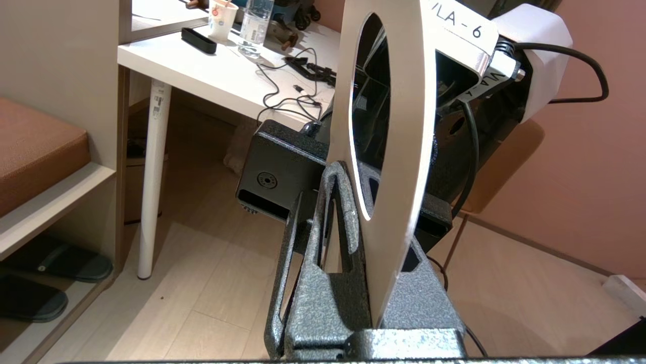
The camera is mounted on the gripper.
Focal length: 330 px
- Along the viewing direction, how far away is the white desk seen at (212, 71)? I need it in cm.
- approximately 66.8 centimeters
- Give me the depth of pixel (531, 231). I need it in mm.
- approximately 2168 millimeters
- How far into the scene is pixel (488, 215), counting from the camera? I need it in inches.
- approximately 84.2 inches
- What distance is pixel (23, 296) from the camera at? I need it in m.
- approximately 0.789 meters
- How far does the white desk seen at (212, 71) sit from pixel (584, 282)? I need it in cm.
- approximately 276.6 centimeters
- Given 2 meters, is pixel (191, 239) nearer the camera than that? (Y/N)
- Y
